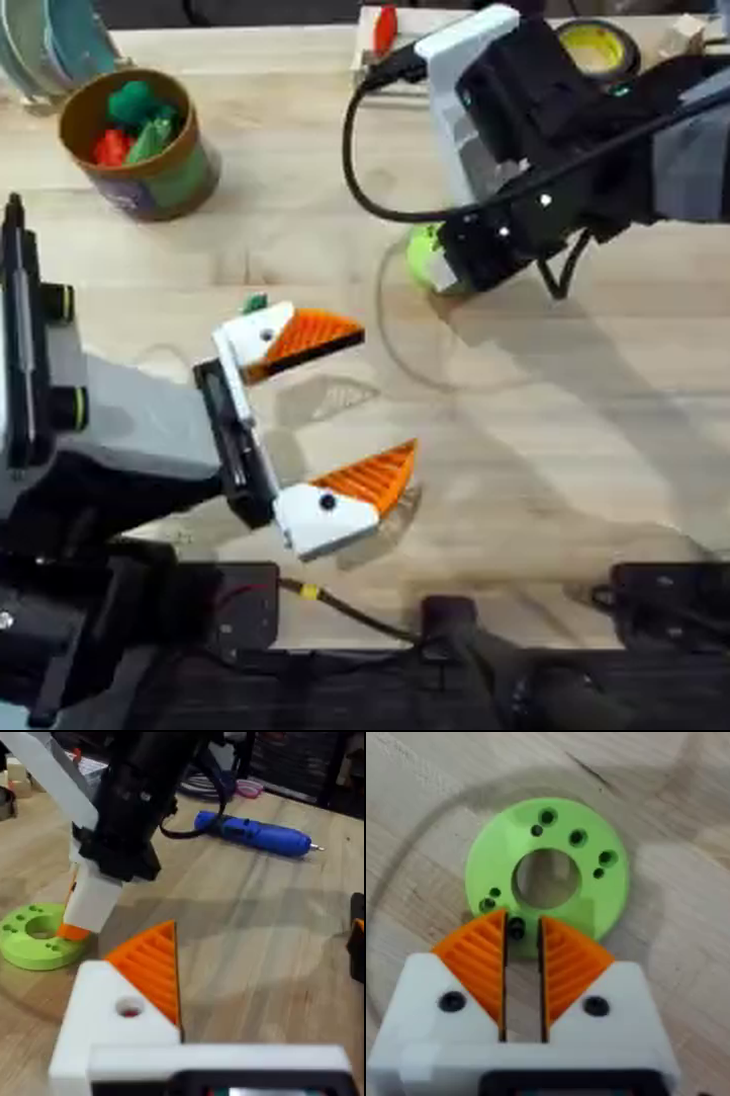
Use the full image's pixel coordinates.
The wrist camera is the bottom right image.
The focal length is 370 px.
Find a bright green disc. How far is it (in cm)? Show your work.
Position in the image: (611, 893)
Edges: (490, 820), (605, 932)
Size in pixels = √((605 - 490)² + (932 - 820)²) = 161 px
Actual size ≈ 8.5 cm
Distance from the camera = focal length · actual size / size in pixels = 370 · 8.5 / 161 = 19.5 cm
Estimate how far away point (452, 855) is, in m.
0.22
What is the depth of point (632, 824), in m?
0.21
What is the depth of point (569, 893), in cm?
21.5
